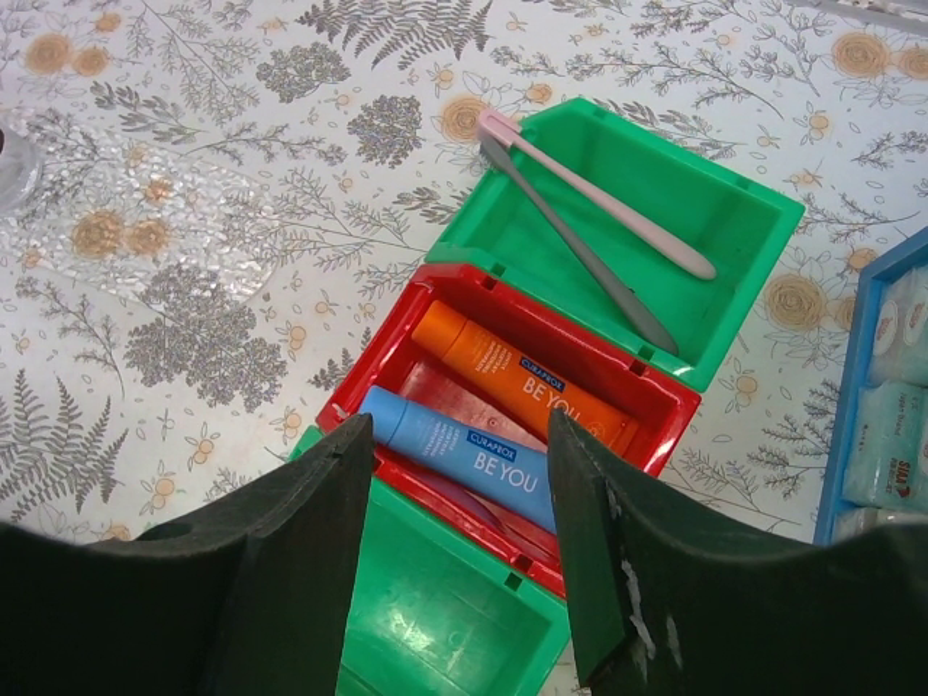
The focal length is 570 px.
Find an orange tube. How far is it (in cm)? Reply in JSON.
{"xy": [524, 384], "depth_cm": 33.0}
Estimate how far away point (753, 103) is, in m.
0.408
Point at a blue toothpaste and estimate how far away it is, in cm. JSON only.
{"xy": [500, 470], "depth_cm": 32.4}
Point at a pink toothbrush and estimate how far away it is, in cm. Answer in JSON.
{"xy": [495, 123], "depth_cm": 35.5}
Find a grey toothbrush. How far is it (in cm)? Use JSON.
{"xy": [619, 293], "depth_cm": 35.5}
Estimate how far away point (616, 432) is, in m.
0.348
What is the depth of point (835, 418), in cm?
35.0
